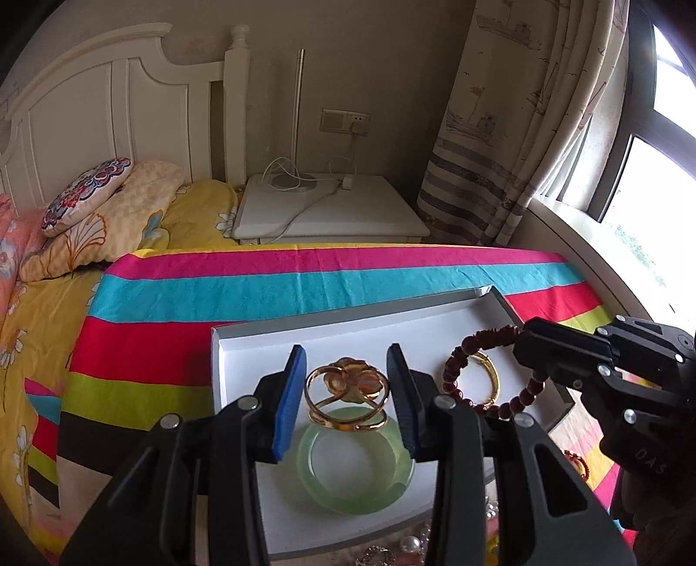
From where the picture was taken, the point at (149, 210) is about 21.7 inches away.
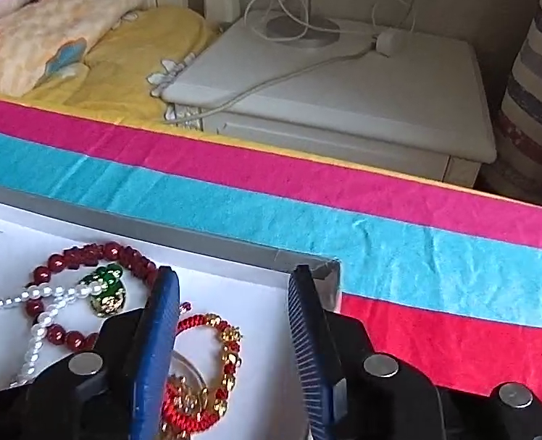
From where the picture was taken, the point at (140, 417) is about 2.8 inches away.
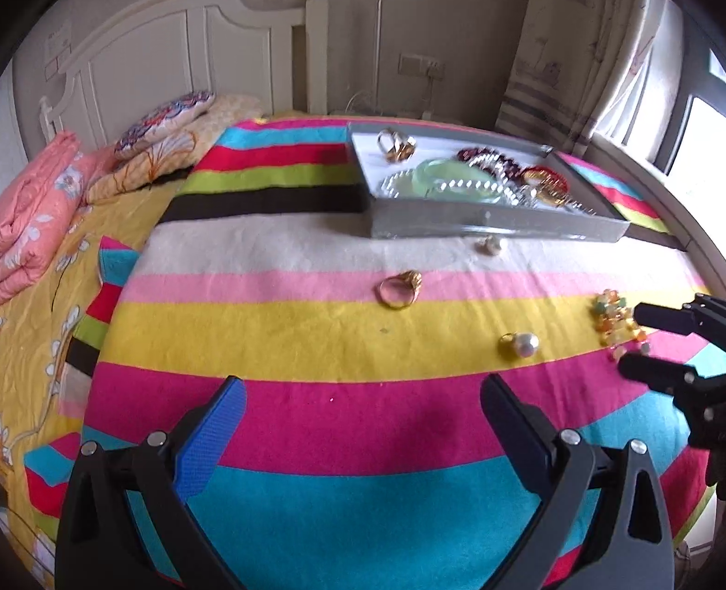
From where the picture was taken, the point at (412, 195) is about 8.6 inches away.
